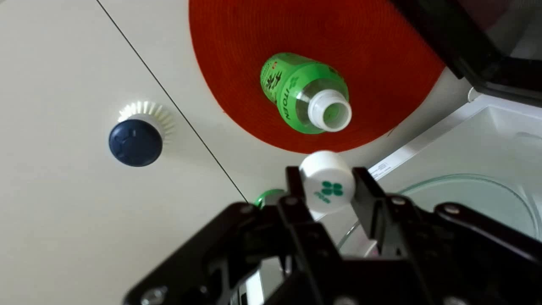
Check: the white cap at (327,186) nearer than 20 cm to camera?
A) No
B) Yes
B)

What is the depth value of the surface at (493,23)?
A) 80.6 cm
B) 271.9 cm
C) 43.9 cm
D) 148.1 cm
C)

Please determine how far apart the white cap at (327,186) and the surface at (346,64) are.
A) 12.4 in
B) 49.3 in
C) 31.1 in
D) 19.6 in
A)

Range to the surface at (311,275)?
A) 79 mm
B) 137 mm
A)

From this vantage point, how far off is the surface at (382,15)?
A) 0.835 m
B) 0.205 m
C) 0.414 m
C)

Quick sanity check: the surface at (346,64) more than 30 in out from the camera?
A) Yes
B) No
B)

